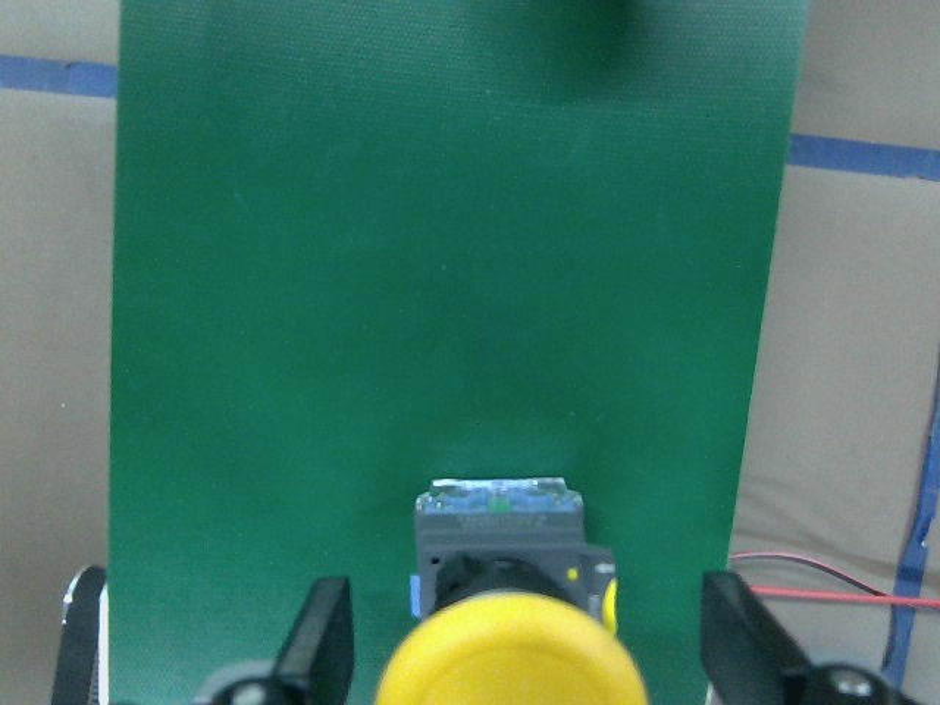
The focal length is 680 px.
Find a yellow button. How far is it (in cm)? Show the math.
Location: (517, 646)
Opposite edges: (397, 649), (624, 649)
Span in pixels = 624 - 397 = 227 px
Actual span ≈ 4.3 cm
Distance from the camera = focal length × actual span / span in pixels = 680 × 4.3 / 227 = 12.9 cm
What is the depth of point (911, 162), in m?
0.225
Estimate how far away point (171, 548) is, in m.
0.162
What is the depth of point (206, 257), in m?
0.153
